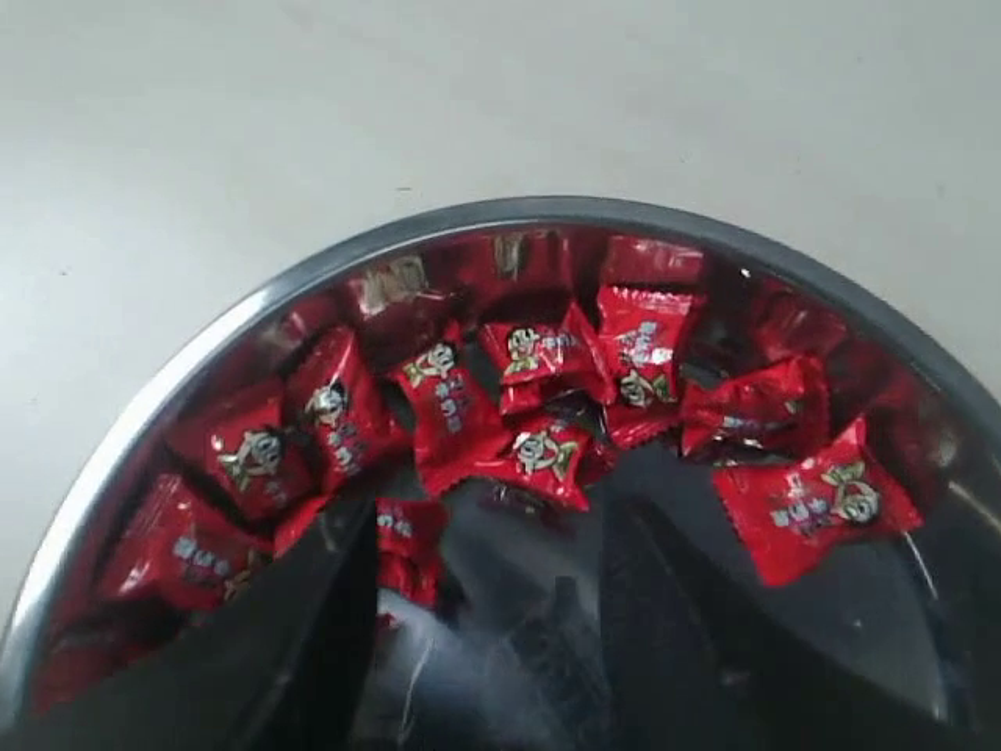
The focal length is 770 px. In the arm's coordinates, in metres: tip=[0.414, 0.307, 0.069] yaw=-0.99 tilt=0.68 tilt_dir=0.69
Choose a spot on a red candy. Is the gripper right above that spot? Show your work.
Red candy: at (818, 504)
Where the gripper would land: (515, 568)
Error right in the image ≈ 0.073 m
Error up in the image ≈ 0.015 m
Image right, in the arm's axes = (cos(yaw), sin(yaw)) = (cos(-0.99), sin(-0.99)) = (0.549, -0.836)
Image up, in the arm's axes = (-sin(yaw), cos(yaw)) = (0.836, 0.549)
Move = error right × image right + error up × image up = 0.073 × (0.549, -0.836) + 0.015 × (0.836, 0.549) = (0.053, -0.053) m
New position = tip + move = (0.414, 0.307) + (0.053, -0.053) = (0.467, 0.254) m
Distance to move = √(0.053² + (-0.053)²) = 0.075 m
Lined up (within 0.02 m)? 0.075 ≥ 0.02, so no
